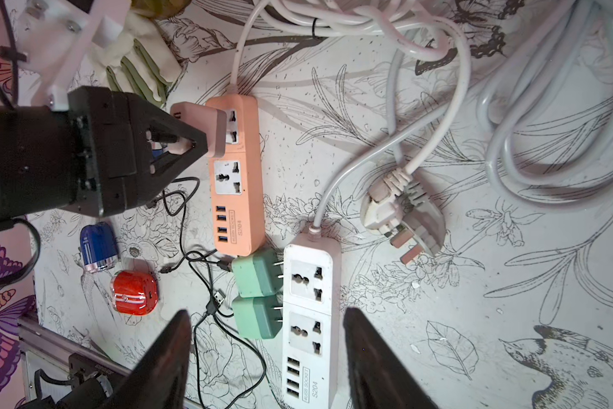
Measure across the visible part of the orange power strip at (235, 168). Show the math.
Actual span ≈ 15.8 cm
Edge pixels: (231, 95), (240, 255)
Apparent span = √((240 - 231)² + (255 - 95)²) = 160 px
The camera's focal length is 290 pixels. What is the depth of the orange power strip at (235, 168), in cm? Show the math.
Depth = focal length · actual span / apparent span = 290 · 15.8 / 160 = 28.6 cm
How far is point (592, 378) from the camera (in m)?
0.20
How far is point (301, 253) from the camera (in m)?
0.27
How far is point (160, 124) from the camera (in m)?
0.20
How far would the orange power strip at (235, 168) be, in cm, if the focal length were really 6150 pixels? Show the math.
Depth = focal length · actual span / apparent span = 6150 · 15.8 / 160 = 607.3 cm
